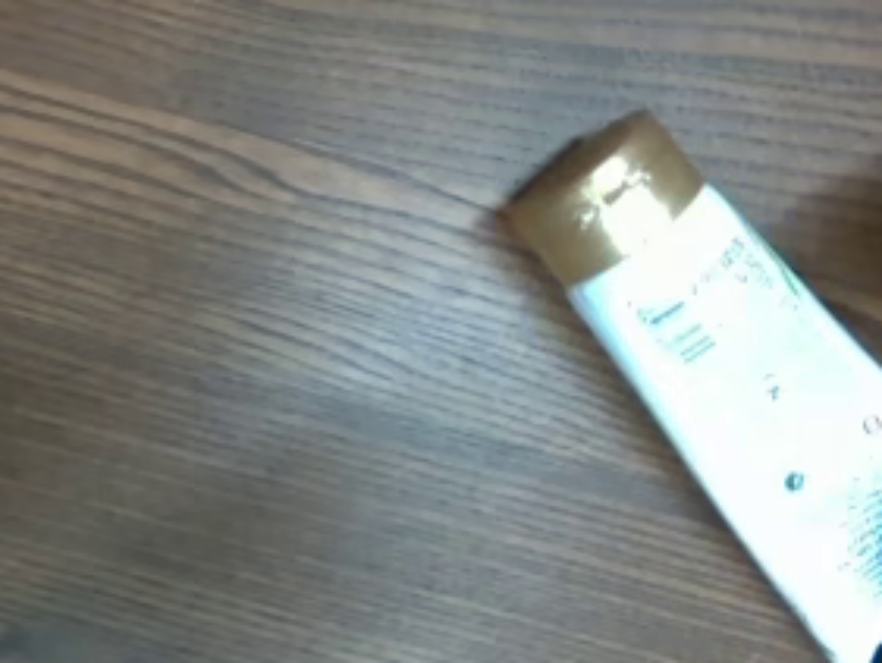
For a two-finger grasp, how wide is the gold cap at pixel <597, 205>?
roughly 0.04 metres
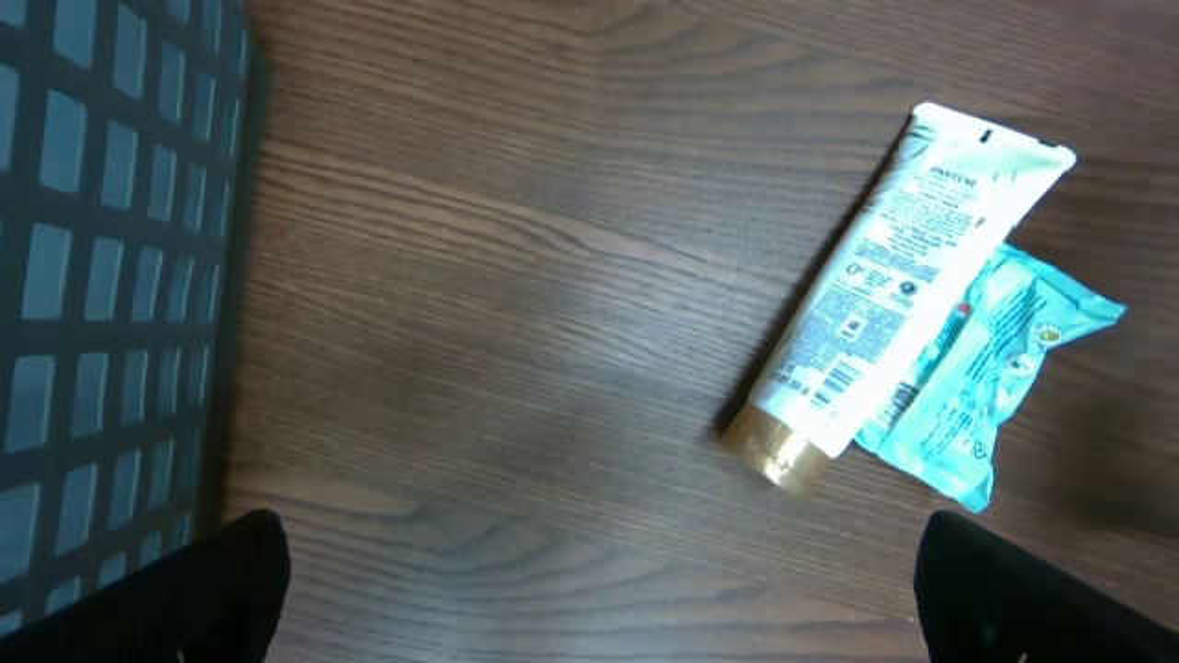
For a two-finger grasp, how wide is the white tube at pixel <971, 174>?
roughly 0.06 metres
